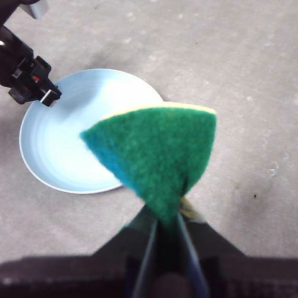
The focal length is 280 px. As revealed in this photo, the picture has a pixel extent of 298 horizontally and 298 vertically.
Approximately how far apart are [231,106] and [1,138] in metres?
0.354

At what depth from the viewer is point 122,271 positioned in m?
0.055

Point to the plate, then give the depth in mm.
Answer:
[70,146], 409 mm

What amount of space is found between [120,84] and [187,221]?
380 mm

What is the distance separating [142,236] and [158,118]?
4.5cm

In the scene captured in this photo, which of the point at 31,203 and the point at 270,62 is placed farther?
the point at 270,62

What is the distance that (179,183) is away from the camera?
111 mm

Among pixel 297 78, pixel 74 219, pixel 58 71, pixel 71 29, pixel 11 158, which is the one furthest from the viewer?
pixel 71 29

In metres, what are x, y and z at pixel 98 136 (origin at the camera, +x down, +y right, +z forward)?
(-0.005, -0.020, 0.114)

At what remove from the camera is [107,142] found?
0.368 ft

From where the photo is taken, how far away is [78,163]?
0.393m

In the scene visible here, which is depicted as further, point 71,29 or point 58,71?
point 71,29

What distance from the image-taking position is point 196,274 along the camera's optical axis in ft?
0.248

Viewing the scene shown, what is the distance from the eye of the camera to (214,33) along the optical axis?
21.08 inches

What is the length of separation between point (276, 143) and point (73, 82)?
1.067 ft

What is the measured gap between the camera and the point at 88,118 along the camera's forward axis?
43.6 centimetres

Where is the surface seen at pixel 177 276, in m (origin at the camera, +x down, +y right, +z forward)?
(0.035, 0.008, 0.076)

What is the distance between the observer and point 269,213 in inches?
13.36
